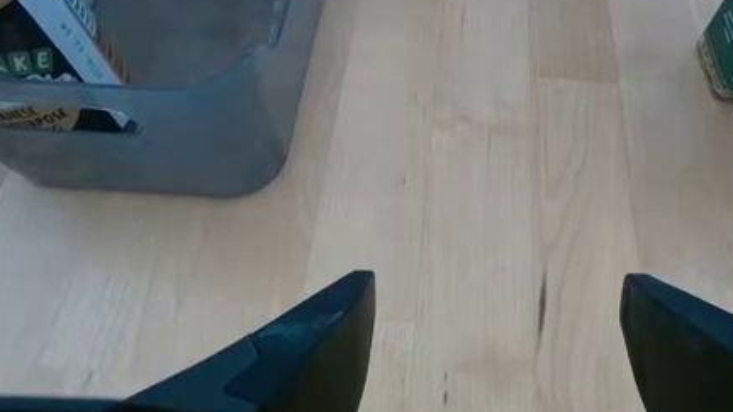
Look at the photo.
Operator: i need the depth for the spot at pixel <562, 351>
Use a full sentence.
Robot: The spot at pixel <562, 351> has a depth from the camera of 21.3cm.
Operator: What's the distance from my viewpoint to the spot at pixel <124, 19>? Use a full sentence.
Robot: From the viewpoint of this photo, the spot at pixel <124, 19> is 31.2cm away.
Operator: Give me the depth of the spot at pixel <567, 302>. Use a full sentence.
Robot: Measured from the camera, the spot at pixel <567, 302> is 22.2cm away.
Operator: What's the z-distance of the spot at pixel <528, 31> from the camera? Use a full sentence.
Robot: The distance between the lens and the spot at pixel <528, 31> is 29.7cm.
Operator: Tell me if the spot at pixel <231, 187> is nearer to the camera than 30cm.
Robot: yep
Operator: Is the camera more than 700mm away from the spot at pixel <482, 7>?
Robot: nope
